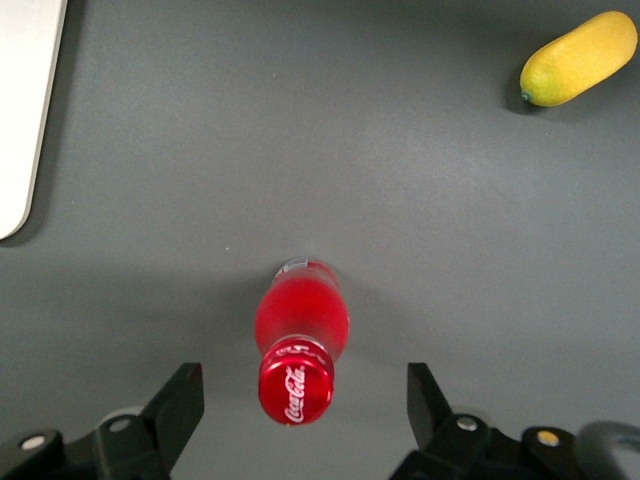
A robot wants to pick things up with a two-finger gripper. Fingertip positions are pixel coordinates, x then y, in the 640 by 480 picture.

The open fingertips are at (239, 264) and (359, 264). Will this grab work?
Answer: No

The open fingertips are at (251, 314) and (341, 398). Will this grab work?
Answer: Yes

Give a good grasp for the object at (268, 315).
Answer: [[238, 341], [356, 343]]

